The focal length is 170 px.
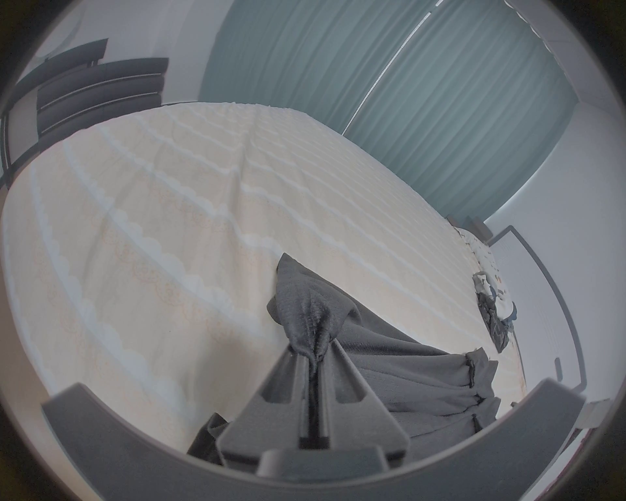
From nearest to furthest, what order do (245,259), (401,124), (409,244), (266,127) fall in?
(245,259) → (409,244) → (266,127) → (401,124)

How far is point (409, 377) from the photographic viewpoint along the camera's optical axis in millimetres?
149

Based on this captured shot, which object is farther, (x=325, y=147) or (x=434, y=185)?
(x=434, y=185)

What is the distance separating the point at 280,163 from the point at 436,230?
76.0 centimetres

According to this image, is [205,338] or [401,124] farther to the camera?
[401,124]

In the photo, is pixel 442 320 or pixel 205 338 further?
pixel 442 320

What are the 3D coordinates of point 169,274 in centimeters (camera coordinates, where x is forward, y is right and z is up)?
(11.2, -11.6, -1.9)

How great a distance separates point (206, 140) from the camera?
248 mm

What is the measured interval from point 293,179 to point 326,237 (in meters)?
0.133

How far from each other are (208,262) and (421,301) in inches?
12.89

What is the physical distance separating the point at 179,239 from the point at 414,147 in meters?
1.677

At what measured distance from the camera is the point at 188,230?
141 millimetres

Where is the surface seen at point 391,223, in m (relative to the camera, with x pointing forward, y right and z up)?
(0.399, 0.198, 0.067)

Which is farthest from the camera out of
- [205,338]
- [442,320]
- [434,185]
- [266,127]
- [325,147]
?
[434,185]

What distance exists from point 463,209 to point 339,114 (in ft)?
4.929

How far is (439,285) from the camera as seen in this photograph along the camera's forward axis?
34.8 cm

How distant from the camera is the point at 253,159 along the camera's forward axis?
0.272 metres

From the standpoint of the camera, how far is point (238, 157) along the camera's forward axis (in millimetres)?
243

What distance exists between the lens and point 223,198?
0.182 metres

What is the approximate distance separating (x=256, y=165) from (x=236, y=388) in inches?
11.73

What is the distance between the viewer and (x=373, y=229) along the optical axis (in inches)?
12.90

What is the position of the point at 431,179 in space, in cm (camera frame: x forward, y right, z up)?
(128.4, 109.2, 65.5)

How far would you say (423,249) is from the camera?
42.0 cm
